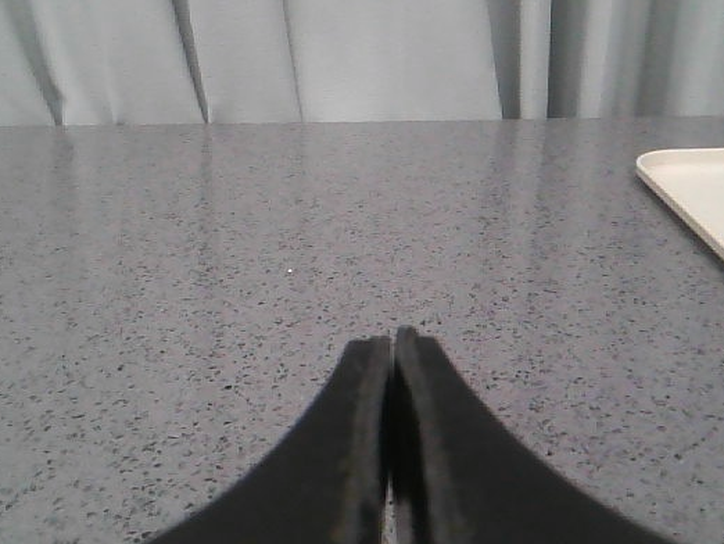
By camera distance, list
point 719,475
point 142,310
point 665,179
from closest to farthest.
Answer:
point 719,475 → point 142,310 → point 665,179

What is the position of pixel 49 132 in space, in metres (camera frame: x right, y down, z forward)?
(-0.279, -0.125, 0.618)

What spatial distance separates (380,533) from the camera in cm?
8.6

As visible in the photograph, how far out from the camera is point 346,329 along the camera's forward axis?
29.7cm

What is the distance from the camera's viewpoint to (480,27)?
58.8cm

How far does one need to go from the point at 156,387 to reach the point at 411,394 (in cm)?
18.9

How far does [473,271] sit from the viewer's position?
0.342 meters

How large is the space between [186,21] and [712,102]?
18.99 inches

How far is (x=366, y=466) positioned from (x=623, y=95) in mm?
638

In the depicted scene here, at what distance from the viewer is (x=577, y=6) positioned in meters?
0.598

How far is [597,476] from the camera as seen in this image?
213 millimetres

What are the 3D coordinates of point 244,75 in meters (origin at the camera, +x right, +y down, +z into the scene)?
(-0.106, -0.177, 0.609)

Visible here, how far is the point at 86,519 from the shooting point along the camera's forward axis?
0.688 feet

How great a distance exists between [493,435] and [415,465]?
0.011 m

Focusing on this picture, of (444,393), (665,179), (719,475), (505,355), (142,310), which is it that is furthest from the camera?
(665,179)

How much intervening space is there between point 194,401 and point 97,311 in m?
0.093

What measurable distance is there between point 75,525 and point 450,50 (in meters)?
0.500

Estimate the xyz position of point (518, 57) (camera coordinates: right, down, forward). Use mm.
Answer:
(145, -199, 616)

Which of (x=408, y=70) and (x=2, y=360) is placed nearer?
(x=2, y=360)

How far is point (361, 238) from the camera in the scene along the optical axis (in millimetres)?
385

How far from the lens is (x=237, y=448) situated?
0.765 ft

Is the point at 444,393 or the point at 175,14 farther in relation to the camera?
the point at 175,14

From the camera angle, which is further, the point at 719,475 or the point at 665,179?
the point at 665,179
